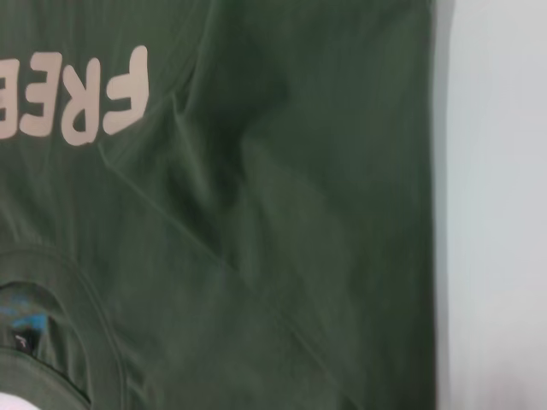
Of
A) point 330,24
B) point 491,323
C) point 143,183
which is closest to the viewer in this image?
point 491,323

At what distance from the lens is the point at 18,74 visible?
34.8 cm

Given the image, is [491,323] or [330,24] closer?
[491,323]

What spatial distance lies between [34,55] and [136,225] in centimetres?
14.5

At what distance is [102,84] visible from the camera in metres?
0.306

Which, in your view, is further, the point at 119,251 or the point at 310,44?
the point at 119,251

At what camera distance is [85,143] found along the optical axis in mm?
310

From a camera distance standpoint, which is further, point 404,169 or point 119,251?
point 119,251

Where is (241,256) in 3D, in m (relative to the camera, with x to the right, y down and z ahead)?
(-0.018, 0.024, 0.250)

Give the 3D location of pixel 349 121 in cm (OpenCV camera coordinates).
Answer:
(3.1, -3.7, 22.6)

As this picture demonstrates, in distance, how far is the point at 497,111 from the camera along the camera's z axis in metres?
0.199

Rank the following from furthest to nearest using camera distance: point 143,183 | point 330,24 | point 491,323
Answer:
point 143,183 > point 330,24 > point 491,323

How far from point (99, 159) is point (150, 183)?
0.197 feet

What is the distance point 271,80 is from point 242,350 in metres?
0.128

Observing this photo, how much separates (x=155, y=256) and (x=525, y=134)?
0.186m

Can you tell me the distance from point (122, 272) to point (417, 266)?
0.538 feet

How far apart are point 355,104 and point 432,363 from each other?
111mm

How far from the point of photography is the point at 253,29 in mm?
235

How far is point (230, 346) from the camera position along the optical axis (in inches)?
9.86

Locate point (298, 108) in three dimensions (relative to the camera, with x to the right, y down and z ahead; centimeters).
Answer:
(0.9, -4.5, 23.6)

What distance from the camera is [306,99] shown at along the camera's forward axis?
9.24 inches

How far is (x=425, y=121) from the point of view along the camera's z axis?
21.1 centimetres

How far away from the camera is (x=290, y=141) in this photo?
238 millimetres
